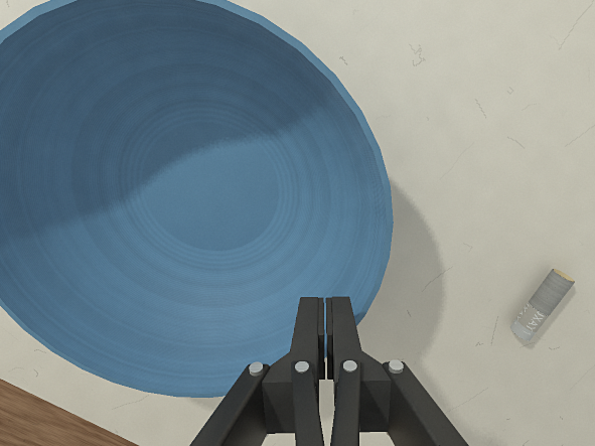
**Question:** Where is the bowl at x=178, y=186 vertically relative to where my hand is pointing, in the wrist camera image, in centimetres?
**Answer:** Up 3.9 cm

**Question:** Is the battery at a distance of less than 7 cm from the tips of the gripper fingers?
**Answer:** Nope

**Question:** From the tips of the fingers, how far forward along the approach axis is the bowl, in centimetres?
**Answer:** 7.3 cm

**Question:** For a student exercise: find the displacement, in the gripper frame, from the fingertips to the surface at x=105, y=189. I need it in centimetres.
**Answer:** Left 12.7 cm, up 3.9 cm and forward 6.6 cm

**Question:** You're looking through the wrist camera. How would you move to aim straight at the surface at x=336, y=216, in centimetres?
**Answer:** Right 0.7 cm and up 2.8 cm

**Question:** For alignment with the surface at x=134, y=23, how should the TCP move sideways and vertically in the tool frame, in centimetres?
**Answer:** Left 8.0 cm and up 12.3 cm

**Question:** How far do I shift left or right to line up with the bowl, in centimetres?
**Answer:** Left 8.6 cm

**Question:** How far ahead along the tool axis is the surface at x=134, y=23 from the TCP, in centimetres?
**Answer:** 3.4 cm

